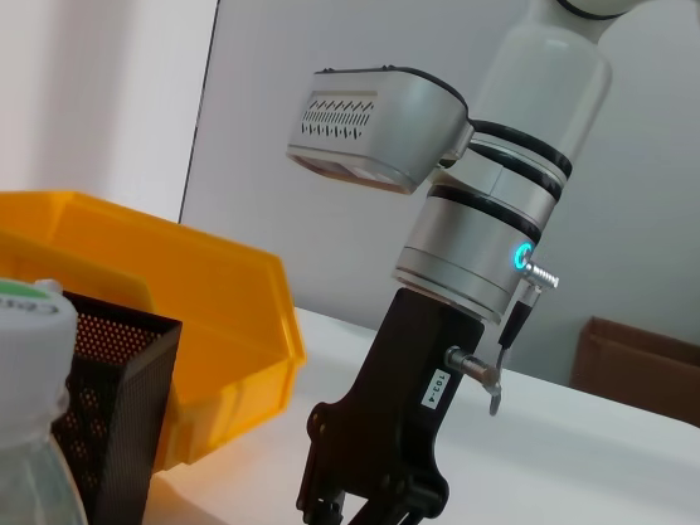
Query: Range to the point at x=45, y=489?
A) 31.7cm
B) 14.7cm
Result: B) 14.7cm
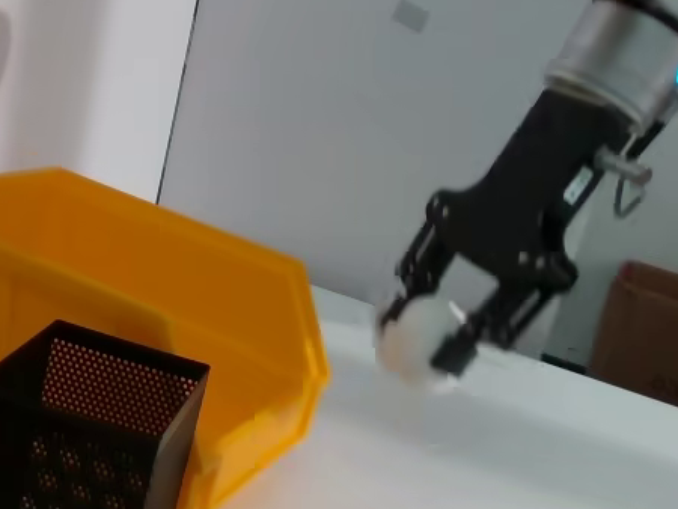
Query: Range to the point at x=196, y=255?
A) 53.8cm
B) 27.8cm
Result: A) 53.8cm
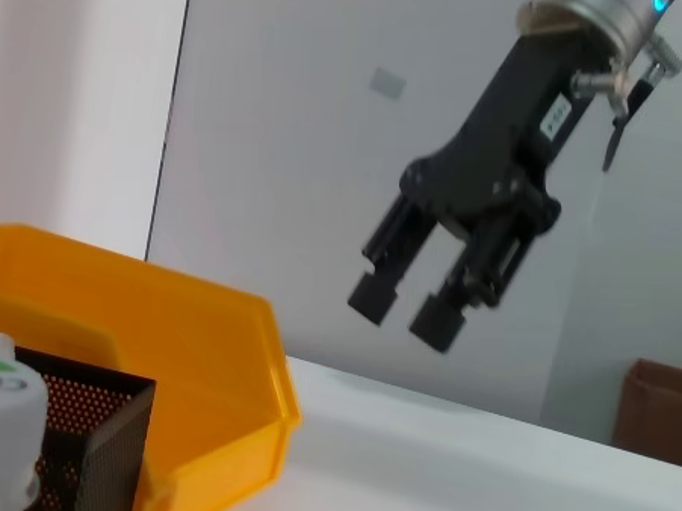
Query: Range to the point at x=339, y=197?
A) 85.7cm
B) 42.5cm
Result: A) 85.7cm
